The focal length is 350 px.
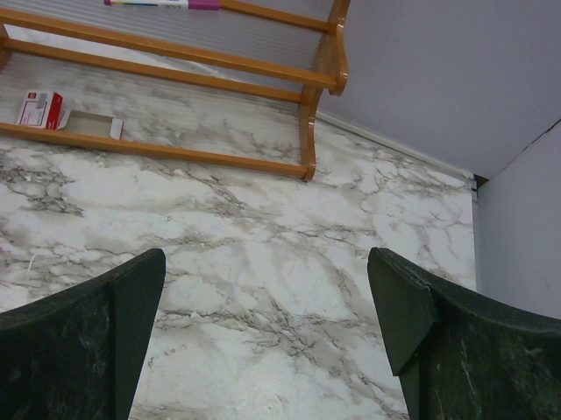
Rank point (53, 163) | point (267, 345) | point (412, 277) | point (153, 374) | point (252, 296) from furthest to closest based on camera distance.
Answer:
point (53, 163)
point (252, 296)
point (267, 345)
point (153, 374)
point (412, 277)

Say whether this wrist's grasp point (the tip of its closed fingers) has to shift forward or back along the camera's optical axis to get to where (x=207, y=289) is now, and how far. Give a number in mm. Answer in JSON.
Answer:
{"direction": "forward", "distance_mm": 271}

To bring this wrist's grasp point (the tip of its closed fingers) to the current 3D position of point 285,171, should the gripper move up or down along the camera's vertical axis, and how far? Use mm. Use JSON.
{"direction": "up", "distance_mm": 79}

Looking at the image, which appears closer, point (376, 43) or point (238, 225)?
point (238, 225)

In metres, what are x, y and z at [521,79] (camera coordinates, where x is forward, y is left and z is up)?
(0.513, -0.360, 0.200)

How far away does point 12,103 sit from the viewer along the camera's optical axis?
1.609 ft

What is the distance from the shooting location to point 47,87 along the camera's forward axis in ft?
1.708

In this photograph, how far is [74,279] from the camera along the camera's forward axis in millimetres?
389

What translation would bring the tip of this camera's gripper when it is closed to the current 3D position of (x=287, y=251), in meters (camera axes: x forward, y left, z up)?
(0.325, -0.015, -0.037)

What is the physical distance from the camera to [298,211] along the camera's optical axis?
0.514 metres

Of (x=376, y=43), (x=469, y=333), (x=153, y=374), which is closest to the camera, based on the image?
(x=469, y=333)

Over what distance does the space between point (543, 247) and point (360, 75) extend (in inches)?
14.93

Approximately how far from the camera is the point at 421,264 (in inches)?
20.33

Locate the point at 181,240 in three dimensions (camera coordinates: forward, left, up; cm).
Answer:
(44.5, 13.1, -3.7)

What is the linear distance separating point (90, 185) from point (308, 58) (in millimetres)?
364

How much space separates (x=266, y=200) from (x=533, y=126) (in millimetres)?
460

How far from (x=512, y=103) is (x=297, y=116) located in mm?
348

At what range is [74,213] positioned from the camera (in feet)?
1.410

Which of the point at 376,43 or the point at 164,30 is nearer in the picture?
the point at 164,30

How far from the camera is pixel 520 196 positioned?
57.2 centimetres

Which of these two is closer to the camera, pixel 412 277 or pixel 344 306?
pixel 412 277

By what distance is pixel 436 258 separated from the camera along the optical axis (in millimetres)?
529

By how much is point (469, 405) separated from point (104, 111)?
58.2 cm

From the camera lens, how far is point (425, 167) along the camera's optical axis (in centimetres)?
63.5

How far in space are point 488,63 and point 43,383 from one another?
0.620 metres

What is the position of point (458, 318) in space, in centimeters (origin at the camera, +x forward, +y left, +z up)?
(7.7, -4.0, -2.4)

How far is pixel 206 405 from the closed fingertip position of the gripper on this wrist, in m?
0.286
